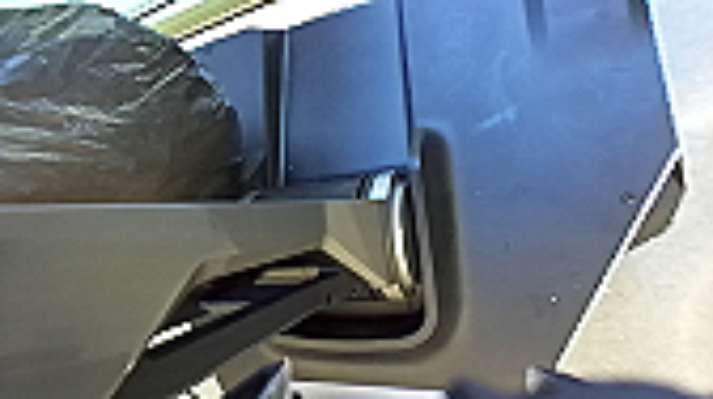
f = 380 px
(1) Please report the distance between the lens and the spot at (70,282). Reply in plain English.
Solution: Maybe 111 millimetres.
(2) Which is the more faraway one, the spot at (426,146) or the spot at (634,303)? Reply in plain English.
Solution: The spot at (634,303).
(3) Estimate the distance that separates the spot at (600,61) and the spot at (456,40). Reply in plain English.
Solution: Roughly 136 millimetres.
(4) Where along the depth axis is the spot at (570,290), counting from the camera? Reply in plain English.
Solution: The camera is 337 millimetres from the spot at (570,290).
